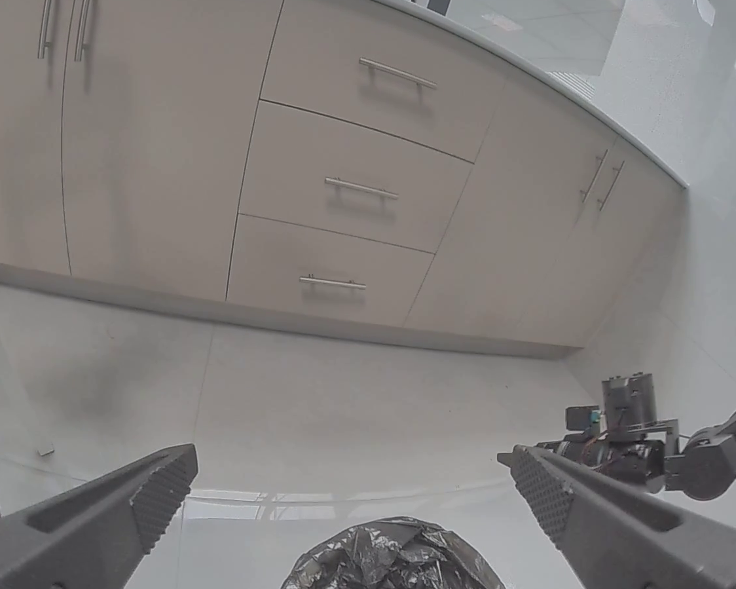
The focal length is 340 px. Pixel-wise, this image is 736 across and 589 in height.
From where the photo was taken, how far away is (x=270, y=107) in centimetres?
53.5

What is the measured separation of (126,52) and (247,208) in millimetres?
369

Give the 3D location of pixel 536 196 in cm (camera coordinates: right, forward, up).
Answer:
(40.8, 75.2, 23.4)

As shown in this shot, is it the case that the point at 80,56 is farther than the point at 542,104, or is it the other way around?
the point at 542,104

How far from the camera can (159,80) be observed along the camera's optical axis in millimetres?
459

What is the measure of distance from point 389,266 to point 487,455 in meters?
0.515

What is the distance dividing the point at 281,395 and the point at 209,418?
0.167m

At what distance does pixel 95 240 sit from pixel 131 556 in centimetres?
76.0

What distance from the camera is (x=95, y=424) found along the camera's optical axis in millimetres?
489

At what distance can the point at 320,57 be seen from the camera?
50.4 cm

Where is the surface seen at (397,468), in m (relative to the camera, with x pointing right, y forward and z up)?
(0.064, 0.660, -0.361)

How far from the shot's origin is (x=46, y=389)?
0.486 meters

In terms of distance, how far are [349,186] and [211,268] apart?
1.127ft

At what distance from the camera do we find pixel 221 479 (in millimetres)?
516

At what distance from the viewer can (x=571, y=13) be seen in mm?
948

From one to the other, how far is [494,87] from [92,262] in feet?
3.037

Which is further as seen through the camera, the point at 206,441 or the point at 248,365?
the point at 248,365

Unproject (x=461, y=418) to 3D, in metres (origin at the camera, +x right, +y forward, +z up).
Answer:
(0.243, 0.838, -0.322)

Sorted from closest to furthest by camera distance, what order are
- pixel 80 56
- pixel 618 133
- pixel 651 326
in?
pixel 80 56 < pixel 618 133 < pixel 651 326

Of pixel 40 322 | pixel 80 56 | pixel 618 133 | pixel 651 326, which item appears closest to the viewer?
pixel 80 56

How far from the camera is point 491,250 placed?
32.06 inches

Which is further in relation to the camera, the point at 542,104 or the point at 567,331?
the point at 567,331

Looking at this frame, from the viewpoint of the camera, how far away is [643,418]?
0.946 feet
